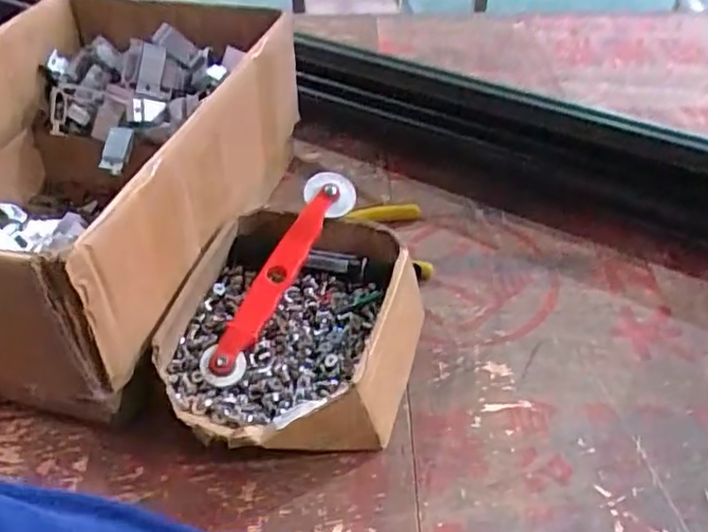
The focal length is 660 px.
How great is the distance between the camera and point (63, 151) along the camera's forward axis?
63.2cm

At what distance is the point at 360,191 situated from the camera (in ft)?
2.25

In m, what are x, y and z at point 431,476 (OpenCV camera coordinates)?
(0.052, 0.140, 0.438)

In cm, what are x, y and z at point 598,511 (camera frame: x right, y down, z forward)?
(15.6, 15.7, 41.9)

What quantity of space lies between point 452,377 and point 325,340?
0.10 m

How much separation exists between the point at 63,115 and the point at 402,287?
1.185 ft

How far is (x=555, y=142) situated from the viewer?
0.63 metres

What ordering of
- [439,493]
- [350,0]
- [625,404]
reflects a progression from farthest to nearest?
[350,0] > [625,404] > [439,493]

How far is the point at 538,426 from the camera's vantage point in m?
0.47

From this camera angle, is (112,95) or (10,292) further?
(112,95)

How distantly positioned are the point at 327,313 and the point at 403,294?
0.06 metres

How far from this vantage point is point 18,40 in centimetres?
57.5

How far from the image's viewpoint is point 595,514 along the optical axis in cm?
41.7

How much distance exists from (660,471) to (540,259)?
217 mm

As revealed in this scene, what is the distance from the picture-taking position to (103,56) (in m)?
0.62

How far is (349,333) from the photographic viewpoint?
49.9 centimetres

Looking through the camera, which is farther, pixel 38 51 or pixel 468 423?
pixel 38 51

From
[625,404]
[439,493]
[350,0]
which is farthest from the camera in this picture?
[350,0]

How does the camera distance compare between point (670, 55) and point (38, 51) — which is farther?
point (670, 55)

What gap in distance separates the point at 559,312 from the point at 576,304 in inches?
0.71

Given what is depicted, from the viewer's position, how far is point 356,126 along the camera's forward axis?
0.74 metres

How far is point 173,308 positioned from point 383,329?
0.15m

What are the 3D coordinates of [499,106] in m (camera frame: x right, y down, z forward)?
(0.143, -0.157, 0.643)
